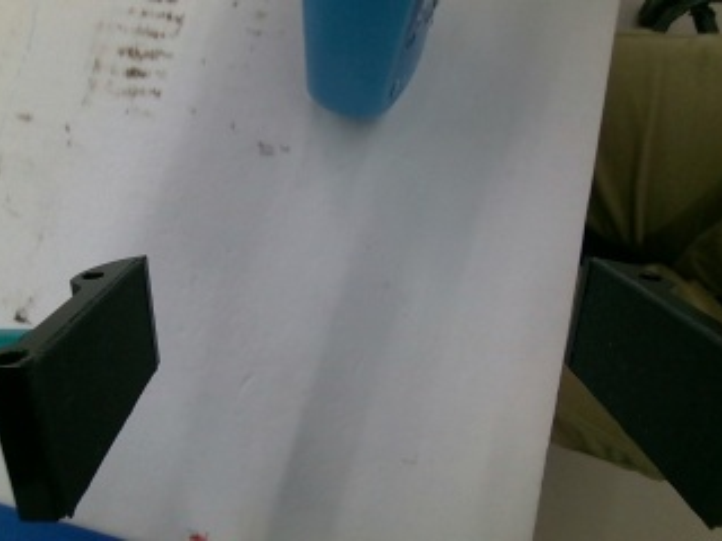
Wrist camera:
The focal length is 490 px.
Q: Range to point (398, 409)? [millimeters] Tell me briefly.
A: Roughly 227 mm.
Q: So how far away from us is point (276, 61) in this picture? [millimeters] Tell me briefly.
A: Somewhere near 247 mm.
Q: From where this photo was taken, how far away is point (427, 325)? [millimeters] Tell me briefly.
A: The depth is 233 mm.
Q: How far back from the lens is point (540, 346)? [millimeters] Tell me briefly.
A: Looks like 236 mm.
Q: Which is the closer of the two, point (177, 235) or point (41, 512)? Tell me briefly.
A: Point (41, 512), I think.
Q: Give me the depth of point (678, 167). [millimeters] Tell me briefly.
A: Depth: 400 mm.
